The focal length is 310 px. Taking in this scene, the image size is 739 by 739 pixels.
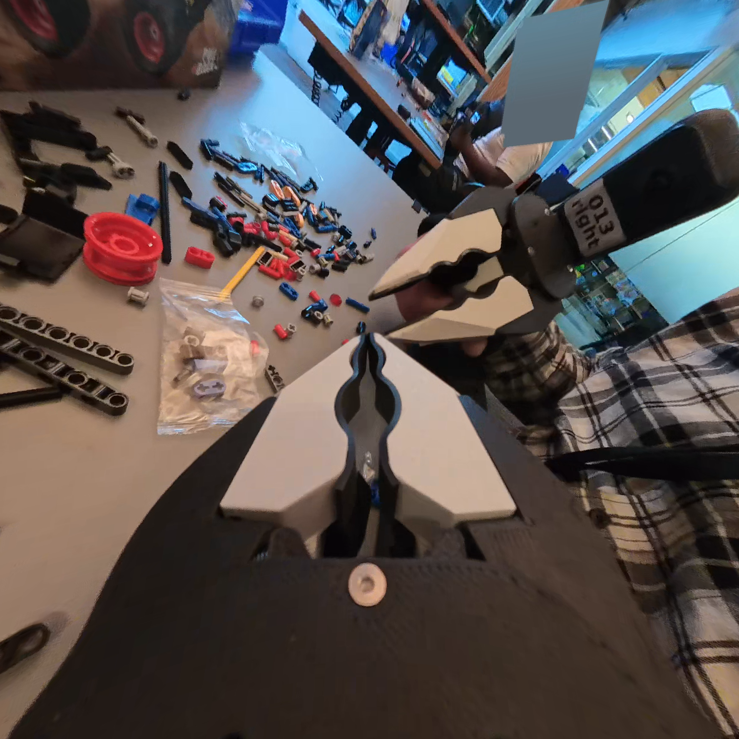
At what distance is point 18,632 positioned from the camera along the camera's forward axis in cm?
8.6

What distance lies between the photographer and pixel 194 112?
284 millimetres

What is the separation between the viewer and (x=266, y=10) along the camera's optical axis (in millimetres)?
431

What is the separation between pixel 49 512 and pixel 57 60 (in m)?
0.26

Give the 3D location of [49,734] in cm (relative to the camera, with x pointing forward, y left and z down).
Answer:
(3.9, 4.0, 4.6)

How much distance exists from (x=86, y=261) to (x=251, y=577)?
0.591ft

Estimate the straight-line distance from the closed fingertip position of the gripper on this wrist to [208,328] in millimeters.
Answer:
94

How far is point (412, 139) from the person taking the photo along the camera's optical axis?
1328 mm

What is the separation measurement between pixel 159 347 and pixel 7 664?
0.384ft

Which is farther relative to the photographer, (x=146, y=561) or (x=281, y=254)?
(x=281, y=254)

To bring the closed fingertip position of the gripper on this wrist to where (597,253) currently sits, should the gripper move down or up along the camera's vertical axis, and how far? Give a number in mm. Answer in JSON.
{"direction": "up", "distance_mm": 60}

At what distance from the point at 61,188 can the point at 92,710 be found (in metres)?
0.22

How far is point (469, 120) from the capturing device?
160.6cm

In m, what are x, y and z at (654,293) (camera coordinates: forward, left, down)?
(2.714, -2.498, -0.669)

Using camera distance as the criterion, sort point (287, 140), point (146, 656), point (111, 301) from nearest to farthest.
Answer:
point (146, 656) < point (111, 301) < point (287, 140)

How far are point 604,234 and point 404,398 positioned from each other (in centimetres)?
19.0

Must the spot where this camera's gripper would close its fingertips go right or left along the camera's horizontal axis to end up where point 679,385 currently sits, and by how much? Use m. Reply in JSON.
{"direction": "right", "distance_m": 0.234}

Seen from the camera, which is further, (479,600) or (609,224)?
(609,224)

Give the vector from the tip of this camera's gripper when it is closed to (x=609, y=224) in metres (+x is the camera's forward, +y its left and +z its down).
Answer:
(0.035, -0.144, -0.072)

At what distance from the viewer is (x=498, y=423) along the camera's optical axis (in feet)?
0.28

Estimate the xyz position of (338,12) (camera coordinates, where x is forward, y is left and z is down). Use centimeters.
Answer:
(395.4, 40.0, -455.8)

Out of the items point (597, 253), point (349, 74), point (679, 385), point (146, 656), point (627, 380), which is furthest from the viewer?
point (349, 74)

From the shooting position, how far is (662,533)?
0.18m

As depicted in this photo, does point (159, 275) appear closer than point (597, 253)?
Yes

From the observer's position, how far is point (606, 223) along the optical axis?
7.39 inches

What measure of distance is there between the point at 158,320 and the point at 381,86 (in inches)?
69.15

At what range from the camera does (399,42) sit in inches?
193.76
